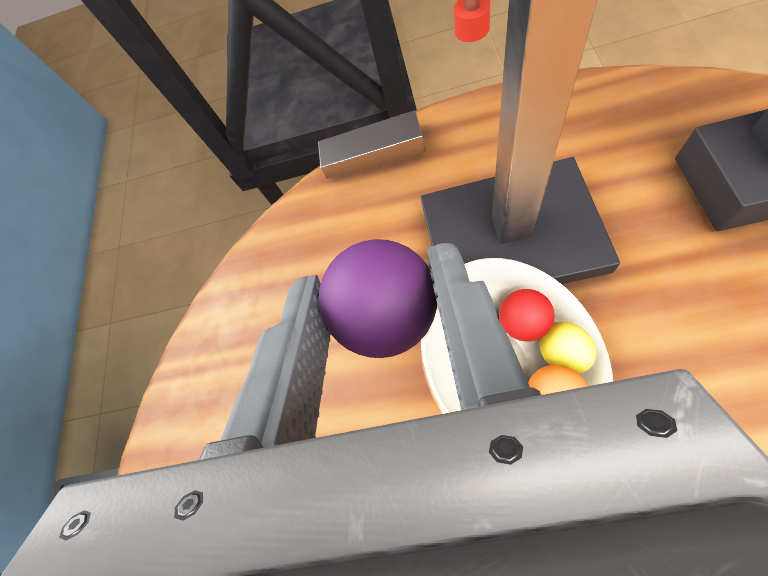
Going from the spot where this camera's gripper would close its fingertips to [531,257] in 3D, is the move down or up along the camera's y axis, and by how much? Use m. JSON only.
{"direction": "up", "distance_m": 0.030}

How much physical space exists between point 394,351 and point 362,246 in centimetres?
3.6

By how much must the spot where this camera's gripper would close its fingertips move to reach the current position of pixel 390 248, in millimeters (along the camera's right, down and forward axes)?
(4, -11, -20)

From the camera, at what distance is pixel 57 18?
234.2 centimetres

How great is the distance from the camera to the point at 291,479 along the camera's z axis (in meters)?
0.065

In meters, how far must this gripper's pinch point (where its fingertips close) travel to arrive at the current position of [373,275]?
0.028

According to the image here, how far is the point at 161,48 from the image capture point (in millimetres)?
646

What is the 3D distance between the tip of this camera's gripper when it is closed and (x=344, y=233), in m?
0.382

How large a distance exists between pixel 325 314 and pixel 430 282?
0.119ft

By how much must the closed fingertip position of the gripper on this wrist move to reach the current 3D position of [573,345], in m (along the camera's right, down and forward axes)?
(0.174, 0.054, 0.218)

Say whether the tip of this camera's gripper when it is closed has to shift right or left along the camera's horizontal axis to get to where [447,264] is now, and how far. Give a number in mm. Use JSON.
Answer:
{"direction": "right", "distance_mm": 23}

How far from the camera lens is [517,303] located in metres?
0.386

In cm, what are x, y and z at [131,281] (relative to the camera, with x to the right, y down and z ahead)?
(-94.4, -2.4, 153.4)

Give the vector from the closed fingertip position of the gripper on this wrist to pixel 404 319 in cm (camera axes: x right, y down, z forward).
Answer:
(0.9, 1.2, -2.7)

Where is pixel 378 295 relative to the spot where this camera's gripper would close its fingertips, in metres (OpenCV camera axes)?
(0.001, 0.004, -0.029)

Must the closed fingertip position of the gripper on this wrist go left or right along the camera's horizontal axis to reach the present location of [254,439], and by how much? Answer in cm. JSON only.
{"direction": "left", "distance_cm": 2.5}

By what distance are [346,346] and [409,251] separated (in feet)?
0.126

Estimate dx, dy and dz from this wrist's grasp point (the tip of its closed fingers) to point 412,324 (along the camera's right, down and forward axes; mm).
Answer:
(11, 14, -24)

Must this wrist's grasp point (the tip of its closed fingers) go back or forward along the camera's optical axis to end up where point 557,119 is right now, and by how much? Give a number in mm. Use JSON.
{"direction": "forward", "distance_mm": 131}

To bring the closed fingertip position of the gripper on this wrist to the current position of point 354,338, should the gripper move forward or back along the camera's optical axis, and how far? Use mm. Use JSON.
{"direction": "back", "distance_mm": 23}
